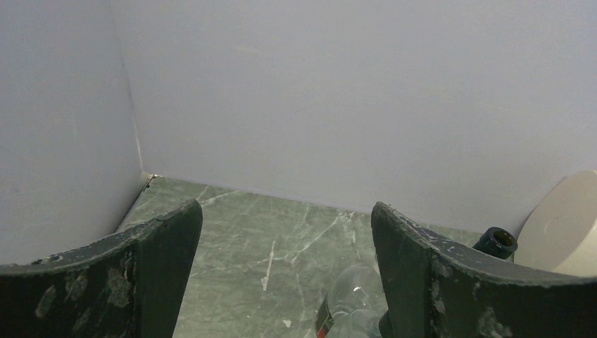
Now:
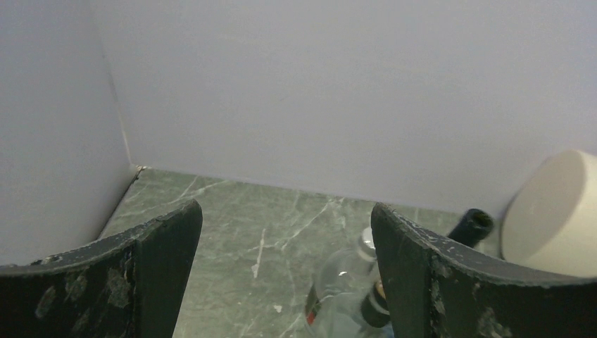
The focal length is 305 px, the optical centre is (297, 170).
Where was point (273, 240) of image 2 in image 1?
[283, 253]
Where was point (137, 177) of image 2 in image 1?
[148, 185]
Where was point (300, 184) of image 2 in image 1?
[310, 196]
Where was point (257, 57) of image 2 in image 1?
[274, 70]
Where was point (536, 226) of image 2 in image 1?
[552, 247]
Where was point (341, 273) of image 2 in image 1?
[355, 289]
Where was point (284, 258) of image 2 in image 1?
[293, 272]
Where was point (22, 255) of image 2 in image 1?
[31, 257]
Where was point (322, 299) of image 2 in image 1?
[333, 315]
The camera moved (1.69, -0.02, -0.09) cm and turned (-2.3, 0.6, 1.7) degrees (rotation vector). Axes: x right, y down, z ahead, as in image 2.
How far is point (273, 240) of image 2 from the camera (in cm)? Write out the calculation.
Match in image 1: (283, 253)
Lens distortion: small
With the camera's turn undone = (283, 253) rotated by (2.3, -0.6, -1.7) degrees = (282, 240)
Shift in x = 282 - 273 = 9 px, too small to triangulate
Depth: about 58.3 cm
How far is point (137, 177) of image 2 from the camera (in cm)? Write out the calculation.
Match in image 1: (148, 185)
Lens distortion: small
With the camera's turn undone = (148, 185) rotated by (2.3, -0.6, -1.7) degrees = (145, 177)
Shift in x = 145 - 137 = 8 px, too small to triangulate
Depth: about 64.8 cm
